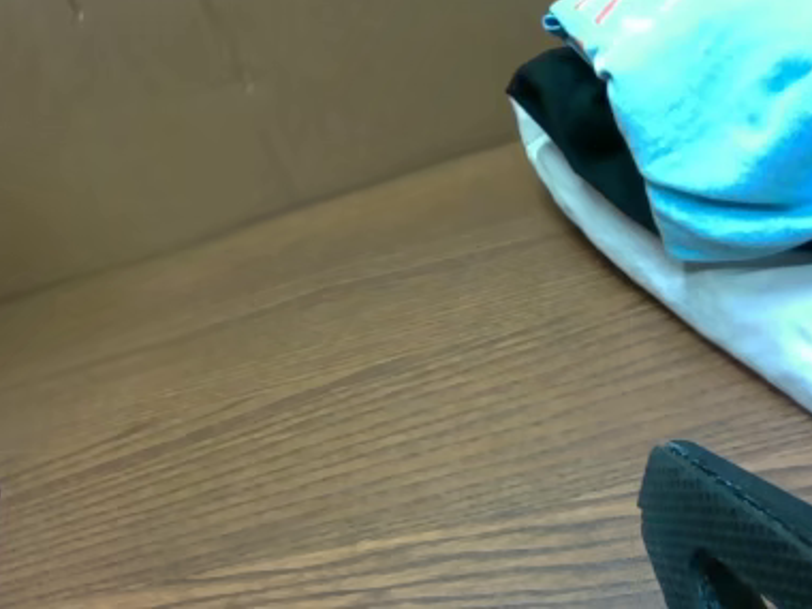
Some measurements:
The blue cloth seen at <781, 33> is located 10 inches from the end effector's fingertips.
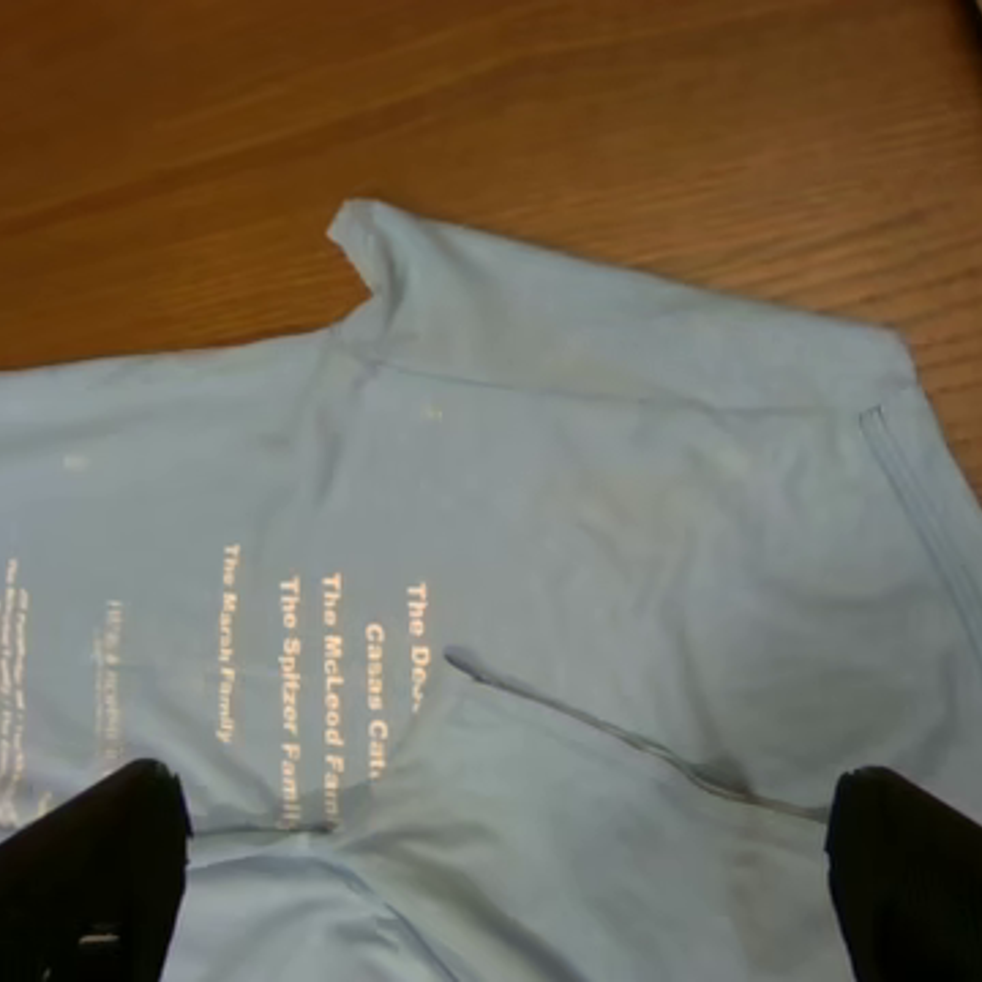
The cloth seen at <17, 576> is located 16 inches from the end effector's fingertips.
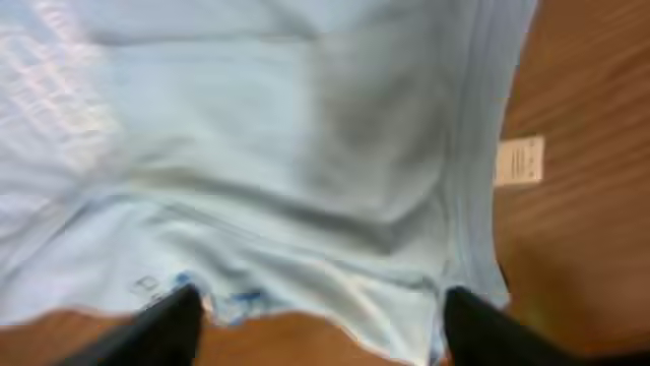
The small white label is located 6 inches from the end effector's fingertips.
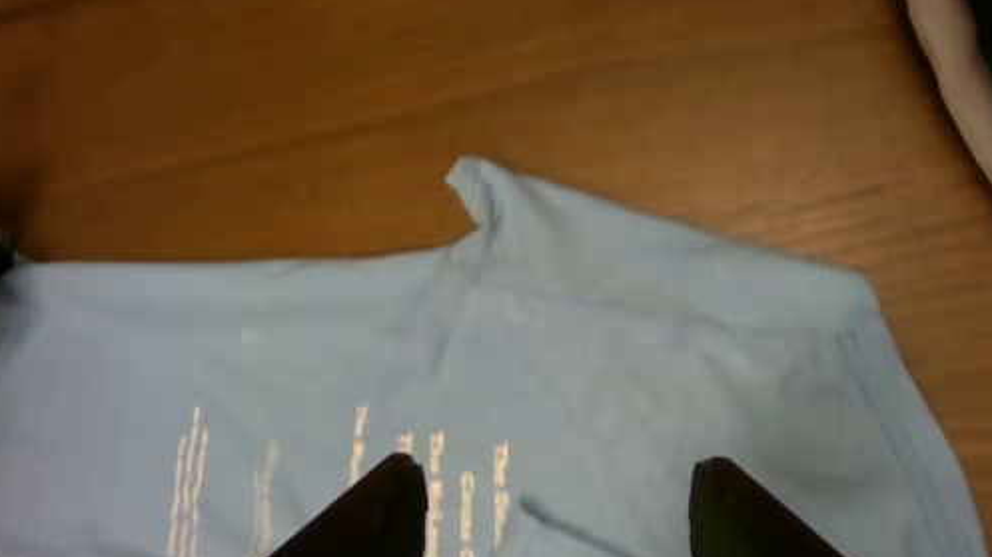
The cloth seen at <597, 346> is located 10 inches from the end effector's fingertips.
